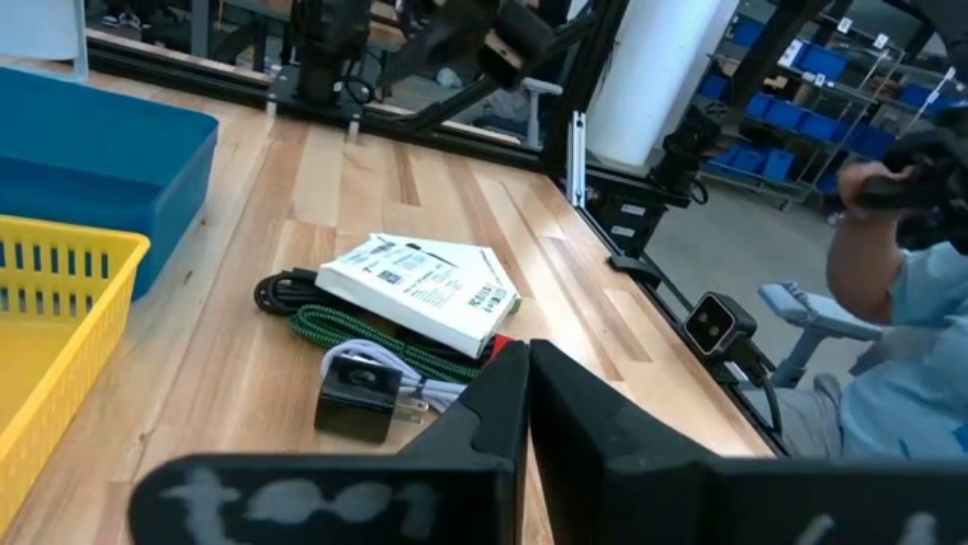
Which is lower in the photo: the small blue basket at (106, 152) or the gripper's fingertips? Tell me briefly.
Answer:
The gripper's fingertips are lower in the photo.
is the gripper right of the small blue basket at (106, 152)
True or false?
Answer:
True
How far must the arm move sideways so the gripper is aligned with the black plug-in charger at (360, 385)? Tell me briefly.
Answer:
It's 7.6 centimetres to the left.
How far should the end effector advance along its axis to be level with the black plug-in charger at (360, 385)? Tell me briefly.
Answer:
Around 12.2 centimetres to go.
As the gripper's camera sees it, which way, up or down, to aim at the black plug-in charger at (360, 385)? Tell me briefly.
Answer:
Down, in its own frame.
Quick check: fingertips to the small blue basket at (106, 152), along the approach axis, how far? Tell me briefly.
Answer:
The small blue basket at (106, 152): 30.7 centimetres.
